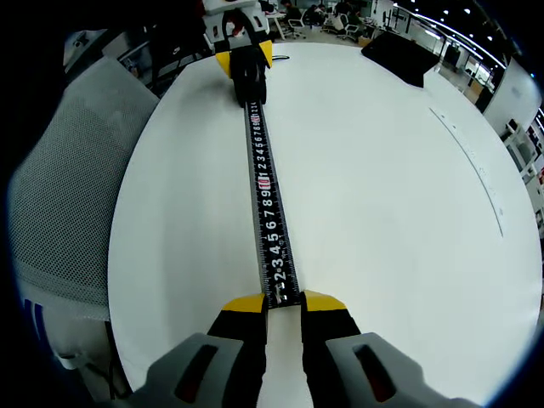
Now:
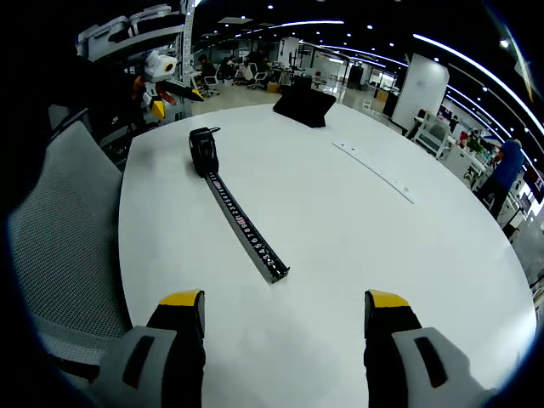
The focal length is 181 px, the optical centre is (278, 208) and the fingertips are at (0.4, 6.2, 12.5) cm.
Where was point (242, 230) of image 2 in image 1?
[259, 200]
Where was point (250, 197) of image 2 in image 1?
[299, 146]
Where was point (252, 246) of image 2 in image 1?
[262, 225]
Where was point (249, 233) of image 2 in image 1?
[269, 208]
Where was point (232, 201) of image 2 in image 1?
[265, 148]
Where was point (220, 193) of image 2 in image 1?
[253, 132]
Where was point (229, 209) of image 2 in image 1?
[256, 159]
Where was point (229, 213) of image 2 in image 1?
[252, 165]
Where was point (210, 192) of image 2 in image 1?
[243, 129]
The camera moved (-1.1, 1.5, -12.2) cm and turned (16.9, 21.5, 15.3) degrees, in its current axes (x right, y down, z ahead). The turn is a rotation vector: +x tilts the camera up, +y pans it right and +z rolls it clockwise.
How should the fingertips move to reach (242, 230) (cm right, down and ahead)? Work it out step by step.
Same point in image 1: (259, 200)
Lens distortion: small
Corrected for the turn = (259, 200) rotated by (-16.9, -21.5, -15.3) degrees = (188, 273)
Parallax in x = 188 - 242 = -54 px
Pixels from centre = 188 - 278 = -90 px
Depth = (focal length * move right - pixels from centre * move ahead) / parallax = (181 * (-1.1) - (-90) * (-12.2)) / (-54) = (-199.1 - 1098) / (-54) = -1297.1 / (-54) = 24.0 cm
Right of the camera ~ -4.9 cm
Down from the camera ~ 3.1 cm
From the fingertips = (right, down, depth) - fingertips = (-4.9, 3.1, 24.0) - (0.4, 6.2, 12.5) = (-5.3, -3.1, 11.5) cm
Between the fingers? no
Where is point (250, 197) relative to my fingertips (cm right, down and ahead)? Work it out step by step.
Same point in image 1: (299, 146)
Lens distortion: small
Corrected for the turn = (299, 146) rotated by (-16.9, -21.5, -15.3) degrees = (221, 206)
Parallax in x = 221 - 250 = -29 px
Pixels from centre = 221 - 278 = -57 px
Depth = (focal length * move right - pixels from centre * move ahead) / parallax = (181 * (-1.1) - (-57) * (-12.2)) / (-29) = (-199.1 - 695.4) / (-29) = -894.5 / (-29) = 30.8 cm
Right of the camera ~ -4.9 cm
Down from the camera ~ -1.8 cm
From the fingertips = (right, down, depth) - fingertips = (-4.9, -1.8, 30.8) - (0.4, 6.2, 12.5) = (-5.3, -8.0, 18.3) cm
Between the fingers? no
